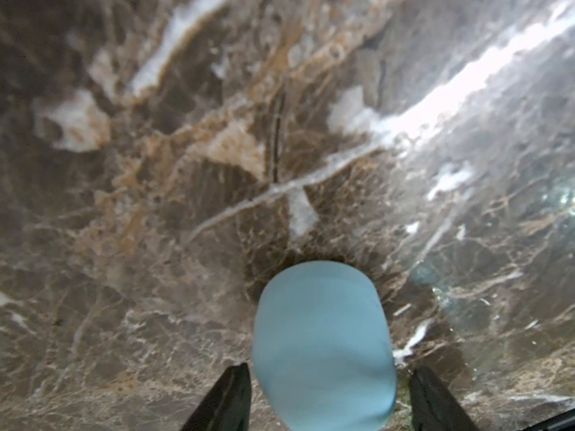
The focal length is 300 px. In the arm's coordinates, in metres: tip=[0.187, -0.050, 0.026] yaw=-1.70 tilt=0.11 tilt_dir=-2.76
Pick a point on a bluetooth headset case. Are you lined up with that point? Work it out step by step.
Bluetooth headset case: at (321, 314)
Spot straight below the gripper: (325, 327)
Offset right in the picture ≈ -0.002 m
Offset up in the picture ≈ 0.030 m
Picture right, in the arm's axes = (cos(yaw), sin(yaw)) = (cos(-1.70), sin(-1.70)) = (-0.129, -0.992)
Picture up, in the arm's axes = (-sin(yaw), cos(yaw)) = (0.992, -0.129)
Move = offset right × picture right + offset up × picture up = -0.002 × (-0.129, -0.992) + 0.030 × (0.992, -0.129) = (0.030, -0.002) m
New position = tip + move = (0.187, -0.050) + (0.030, -0.002) = (0.217, -0.052) m
Length of the move = √(0.030² + (-0.002)²) = 0.030 m
Lined up (within 0.02 m)? 0.030 ≥ 0.02, so no
